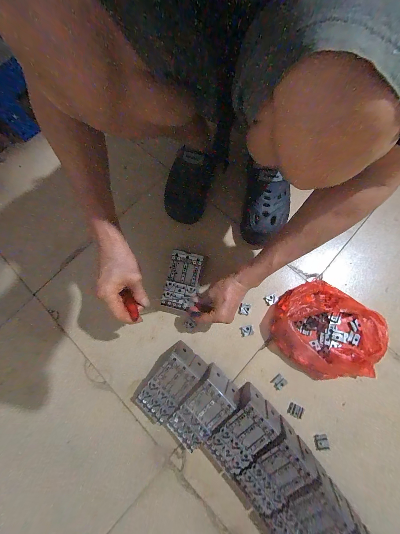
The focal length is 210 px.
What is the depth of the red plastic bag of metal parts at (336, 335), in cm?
44.5
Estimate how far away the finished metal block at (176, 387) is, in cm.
43.7
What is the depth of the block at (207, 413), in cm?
42.1
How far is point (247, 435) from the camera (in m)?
0.380
